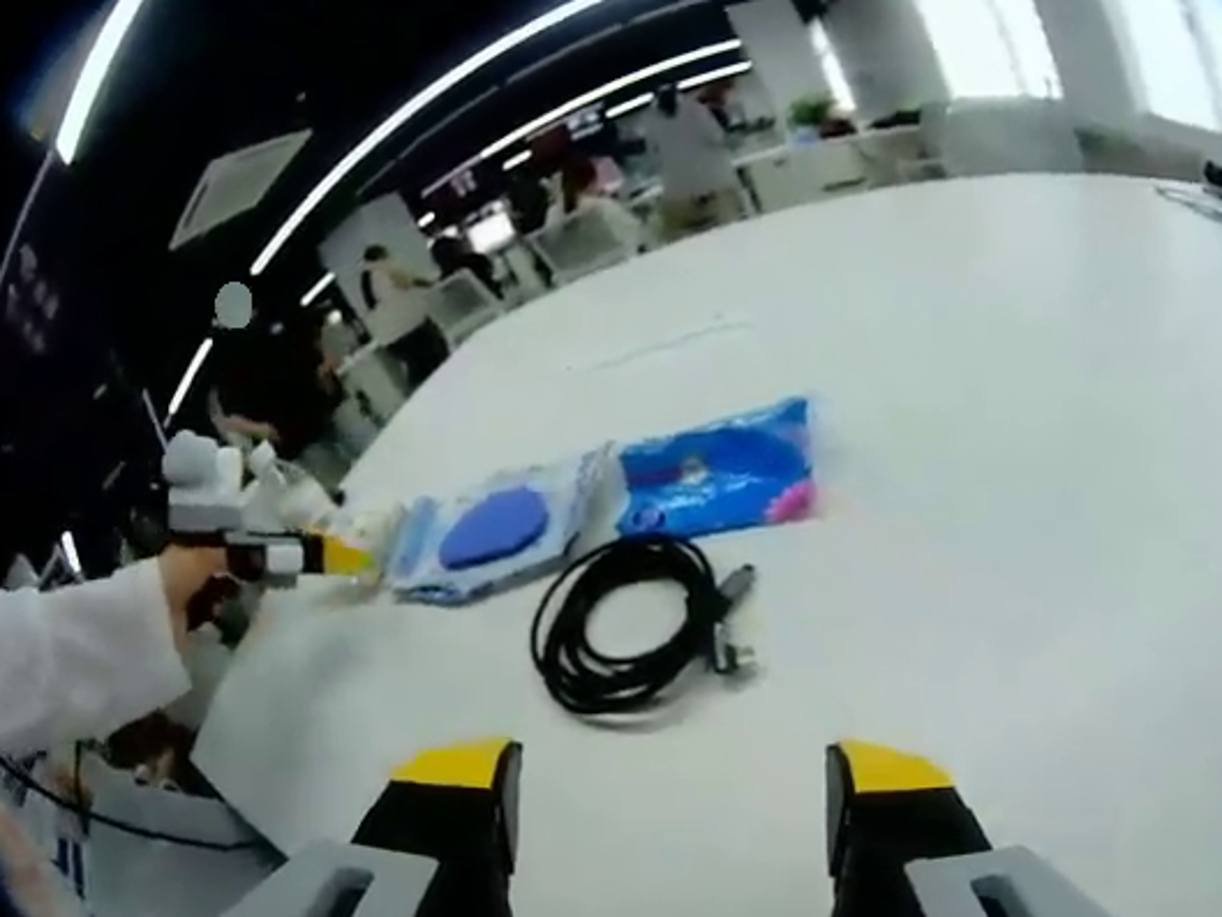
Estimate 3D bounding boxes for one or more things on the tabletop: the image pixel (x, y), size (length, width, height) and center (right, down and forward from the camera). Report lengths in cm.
1. coiled black cable: [583, 680], [10.8, 10.6, 1.9], [0.4, 8.3, 24.8] cm

